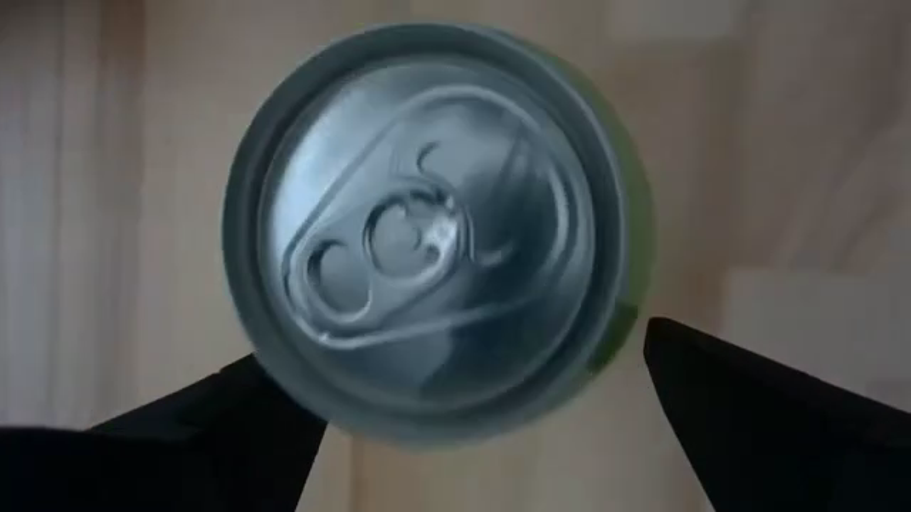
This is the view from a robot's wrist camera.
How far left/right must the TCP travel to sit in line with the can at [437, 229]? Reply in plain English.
Just about 1.3cm to the left.
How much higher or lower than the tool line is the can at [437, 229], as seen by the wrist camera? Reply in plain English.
3.8cm up in the tool frame.
